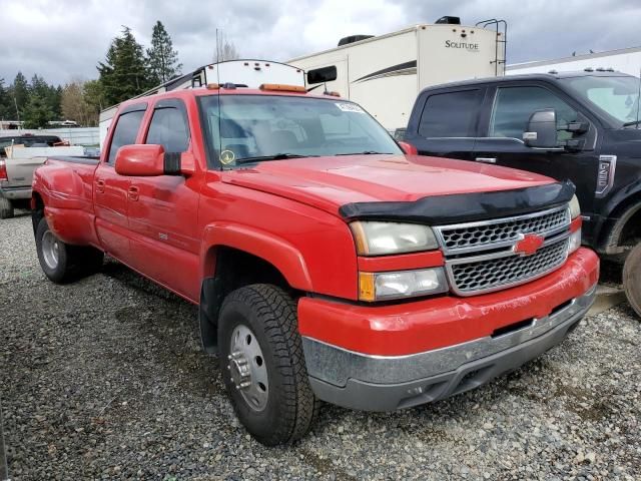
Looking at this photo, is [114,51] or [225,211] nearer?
[225,211]

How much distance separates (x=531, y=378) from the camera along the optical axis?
3225 millimetres

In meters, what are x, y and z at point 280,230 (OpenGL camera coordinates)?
(-0.17, 0.04, -2.33)

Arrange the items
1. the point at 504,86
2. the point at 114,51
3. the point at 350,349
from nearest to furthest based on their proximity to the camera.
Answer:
the point at 350,349
the point at 504,86
the point at 114,51

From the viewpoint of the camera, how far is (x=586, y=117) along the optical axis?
4.38 metres

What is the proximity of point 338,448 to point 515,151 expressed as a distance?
3.28 m

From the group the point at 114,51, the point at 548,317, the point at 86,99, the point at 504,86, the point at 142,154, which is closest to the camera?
the point at 548,317

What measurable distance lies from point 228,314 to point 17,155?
1184 centimetres

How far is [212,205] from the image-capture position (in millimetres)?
2859

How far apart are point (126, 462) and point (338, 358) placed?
125cm

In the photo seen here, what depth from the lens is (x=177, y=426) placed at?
2838 millimetres

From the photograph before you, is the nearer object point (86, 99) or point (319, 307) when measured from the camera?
point (319, 307)

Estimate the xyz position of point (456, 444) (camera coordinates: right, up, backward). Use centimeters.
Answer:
(67, -101, -261)

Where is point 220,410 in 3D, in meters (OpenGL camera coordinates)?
(-0.56, -0.96, -2.98)

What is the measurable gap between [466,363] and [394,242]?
58cm

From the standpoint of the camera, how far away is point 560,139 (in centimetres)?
440

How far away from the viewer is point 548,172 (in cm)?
453

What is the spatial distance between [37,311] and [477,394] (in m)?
3.88

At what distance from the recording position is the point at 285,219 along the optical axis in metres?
2.31

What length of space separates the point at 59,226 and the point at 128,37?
53601mm

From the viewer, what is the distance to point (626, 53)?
385 inches

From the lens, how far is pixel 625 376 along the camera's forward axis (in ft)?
10.6
